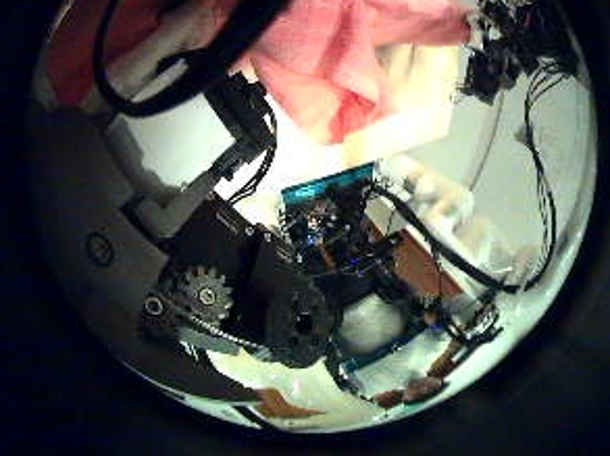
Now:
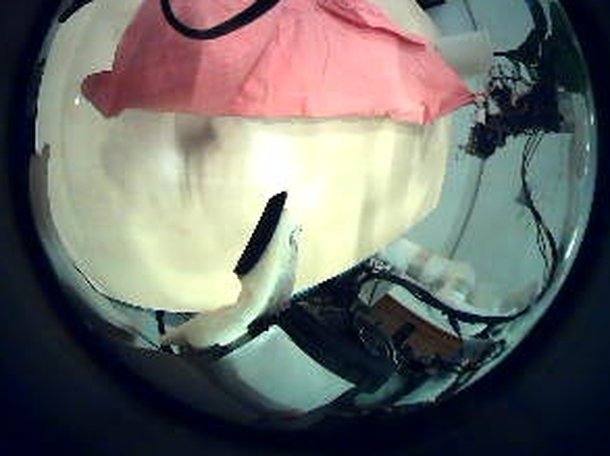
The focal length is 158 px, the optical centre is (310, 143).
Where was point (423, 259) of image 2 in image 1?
[418, 175]
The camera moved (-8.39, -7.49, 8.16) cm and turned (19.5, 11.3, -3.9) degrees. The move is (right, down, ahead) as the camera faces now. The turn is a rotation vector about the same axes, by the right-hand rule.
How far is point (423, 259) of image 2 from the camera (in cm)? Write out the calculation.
Same point in image 1: (418, 175)
Lens distortion: too large to triangulate
Depth: about 30.3 cm
